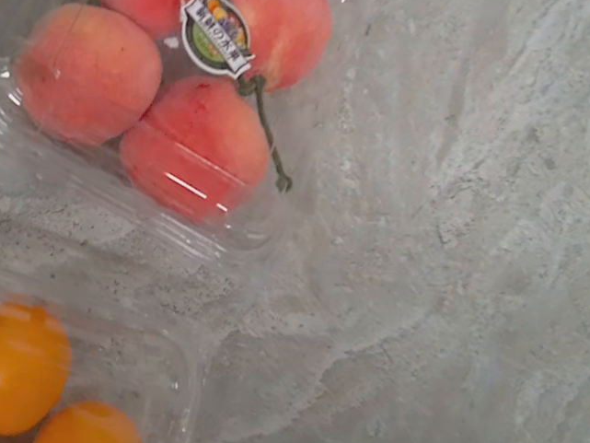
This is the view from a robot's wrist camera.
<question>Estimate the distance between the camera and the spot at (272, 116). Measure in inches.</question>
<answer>9 inches</answer>
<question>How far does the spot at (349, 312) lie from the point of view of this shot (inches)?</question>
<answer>10 inches</answer>
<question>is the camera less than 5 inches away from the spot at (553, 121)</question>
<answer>Nope</answer>
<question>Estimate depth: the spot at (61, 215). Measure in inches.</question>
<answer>7 inches</answer>
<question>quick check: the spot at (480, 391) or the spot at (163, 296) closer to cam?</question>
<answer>The spot at (163, 296)</answer>
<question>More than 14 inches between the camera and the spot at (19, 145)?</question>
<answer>Nope</answer>
